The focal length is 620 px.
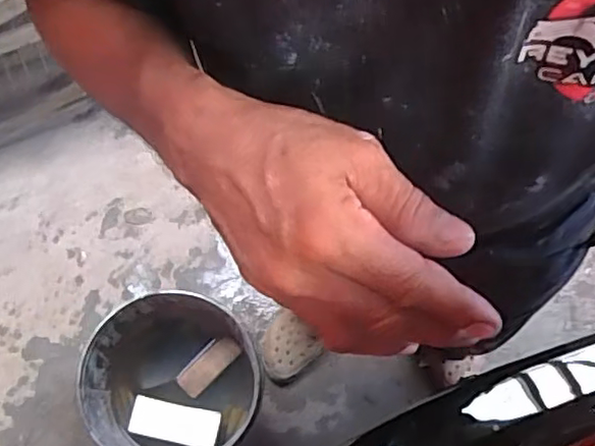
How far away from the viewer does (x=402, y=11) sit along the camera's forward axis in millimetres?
253

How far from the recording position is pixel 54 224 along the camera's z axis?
1406 millimetres

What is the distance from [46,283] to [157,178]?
34.4 cm

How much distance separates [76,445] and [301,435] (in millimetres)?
460

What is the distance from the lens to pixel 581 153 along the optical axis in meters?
0.317

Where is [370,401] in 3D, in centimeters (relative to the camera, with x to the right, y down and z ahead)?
(14.5, 36.9, 127.7)

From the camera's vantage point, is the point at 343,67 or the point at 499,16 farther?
the point at 343,67

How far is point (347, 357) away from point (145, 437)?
44.7cm

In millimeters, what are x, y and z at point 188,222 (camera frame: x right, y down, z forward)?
(-254, 1, 1409)

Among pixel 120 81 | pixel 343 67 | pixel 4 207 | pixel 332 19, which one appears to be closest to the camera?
pixel 332 19

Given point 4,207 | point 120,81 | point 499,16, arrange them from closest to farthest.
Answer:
point 499,16
point 120,81
point 4,207

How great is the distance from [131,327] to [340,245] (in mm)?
982

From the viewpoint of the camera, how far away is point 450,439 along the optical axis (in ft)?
2.112

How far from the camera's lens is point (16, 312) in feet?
4.339

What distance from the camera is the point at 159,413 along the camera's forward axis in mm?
1132

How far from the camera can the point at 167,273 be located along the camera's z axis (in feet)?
4.512

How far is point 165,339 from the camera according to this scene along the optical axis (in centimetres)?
121.8

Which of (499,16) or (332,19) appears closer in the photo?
(499,16)

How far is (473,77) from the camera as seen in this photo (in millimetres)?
261

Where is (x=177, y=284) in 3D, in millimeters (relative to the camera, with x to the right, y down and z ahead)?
(-272, 139, 1367)

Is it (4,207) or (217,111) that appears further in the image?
(4,207)

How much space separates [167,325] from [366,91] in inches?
39.57

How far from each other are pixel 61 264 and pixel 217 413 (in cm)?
52.6
